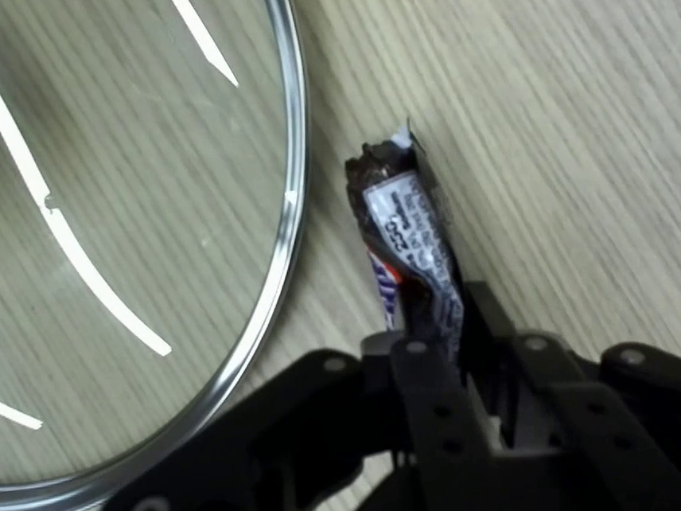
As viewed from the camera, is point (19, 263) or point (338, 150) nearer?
point (338, 150)

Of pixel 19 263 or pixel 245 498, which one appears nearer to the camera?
pixel 245 498

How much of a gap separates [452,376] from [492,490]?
1.46 inches

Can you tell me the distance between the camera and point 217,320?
0.646 feet

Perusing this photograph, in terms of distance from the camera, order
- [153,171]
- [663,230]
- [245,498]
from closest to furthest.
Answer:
[245,498]
[663,230]
[153,171]

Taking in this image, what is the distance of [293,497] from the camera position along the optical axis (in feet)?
0.348

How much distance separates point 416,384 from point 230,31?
0.134 metres

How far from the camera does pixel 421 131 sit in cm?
18.0

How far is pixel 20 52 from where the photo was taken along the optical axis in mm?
201

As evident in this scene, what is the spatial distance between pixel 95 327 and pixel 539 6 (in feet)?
0.583

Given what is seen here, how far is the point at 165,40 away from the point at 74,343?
4.30 inches

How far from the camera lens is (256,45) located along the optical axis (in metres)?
0.187

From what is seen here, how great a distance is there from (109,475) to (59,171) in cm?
10.8

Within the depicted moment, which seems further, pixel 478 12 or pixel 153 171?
pixel 153 171

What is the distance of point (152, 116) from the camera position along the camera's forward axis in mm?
195

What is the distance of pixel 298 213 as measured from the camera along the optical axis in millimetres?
183

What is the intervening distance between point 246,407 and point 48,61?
0.511ft

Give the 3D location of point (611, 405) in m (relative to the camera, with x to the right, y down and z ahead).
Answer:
(0.046, 0.025, 0.098)

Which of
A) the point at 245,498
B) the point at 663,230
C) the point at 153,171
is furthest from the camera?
the point at 153,171

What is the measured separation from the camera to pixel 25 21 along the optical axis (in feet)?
0.656

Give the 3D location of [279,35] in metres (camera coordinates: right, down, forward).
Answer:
(-0.019, -0.068, 0.183)

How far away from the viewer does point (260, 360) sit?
19.5 cm

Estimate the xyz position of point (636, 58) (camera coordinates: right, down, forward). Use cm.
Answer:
(8.4, -5.6, 16.8)
